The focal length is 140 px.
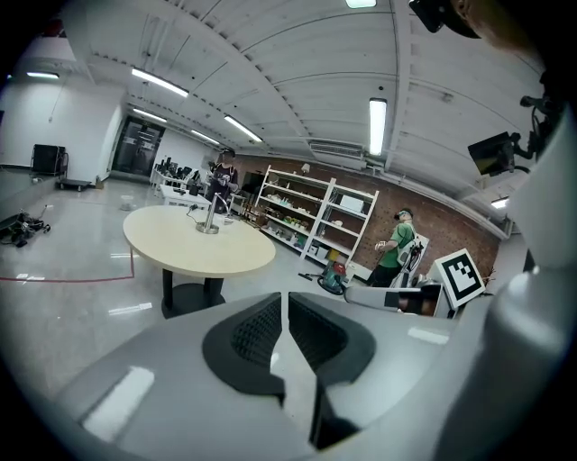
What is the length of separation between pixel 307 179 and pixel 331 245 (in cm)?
174.8

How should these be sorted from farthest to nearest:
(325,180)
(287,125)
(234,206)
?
(234,206) > (325,180) > (287,125)

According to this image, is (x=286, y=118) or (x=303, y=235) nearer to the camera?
(x=286, y=118)

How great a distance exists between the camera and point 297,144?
383.2 cm

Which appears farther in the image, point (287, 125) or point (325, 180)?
point (325, 180)

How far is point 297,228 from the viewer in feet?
11.984

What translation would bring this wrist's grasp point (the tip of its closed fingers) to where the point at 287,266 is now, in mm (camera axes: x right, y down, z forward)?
(46, 693, 2443)

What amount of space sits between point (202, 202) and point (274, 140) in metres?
3.726

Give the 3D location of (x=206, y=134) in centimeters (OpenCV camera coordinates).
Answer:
(-301.9, -363.0, 421.1)

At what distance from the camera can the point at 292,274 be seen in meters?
2.337

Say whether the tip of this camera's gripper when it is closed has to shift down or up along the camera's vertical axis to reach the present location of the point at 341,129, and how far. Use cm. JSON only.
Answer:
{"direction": "up", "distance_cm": 211.0}

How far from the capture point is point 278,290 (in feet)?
5.700

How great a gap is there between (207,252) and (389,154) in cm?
327.1

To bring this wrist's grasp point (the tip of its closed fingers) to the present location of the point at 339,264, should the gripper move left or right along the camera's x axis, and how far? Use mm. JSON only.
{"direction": "right", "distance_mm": 983}

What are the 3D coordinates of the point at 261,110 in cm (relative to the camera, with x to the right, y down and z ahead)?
(-53.9, -275.0, 255.0)

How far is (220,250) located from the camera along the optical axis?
25.77 inches

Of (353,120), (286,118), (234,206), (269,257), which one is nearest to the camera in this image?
(269,257)

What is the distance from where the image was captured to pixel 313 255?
3.185 metres

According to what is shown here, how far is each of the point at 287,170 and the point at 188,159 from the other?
4375mm

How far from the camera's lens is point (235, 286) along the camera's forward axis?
1489 mm

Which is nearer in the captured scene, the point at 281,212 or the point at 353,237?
the point at 353,237

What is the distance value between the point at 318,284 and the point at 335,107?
3.120 m

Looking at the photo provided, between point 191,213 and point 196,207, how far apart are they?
0.578 ft

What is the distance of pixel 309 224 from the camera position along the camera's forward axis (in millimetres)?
3822

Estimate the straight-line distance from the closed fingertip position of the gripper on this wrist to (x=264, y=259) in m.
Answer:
0.661

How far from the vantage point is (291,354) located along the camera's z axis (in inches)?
35.45

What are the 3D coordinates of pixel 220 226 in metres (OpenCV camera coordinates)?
(-0.502, -0.014, 1.014)
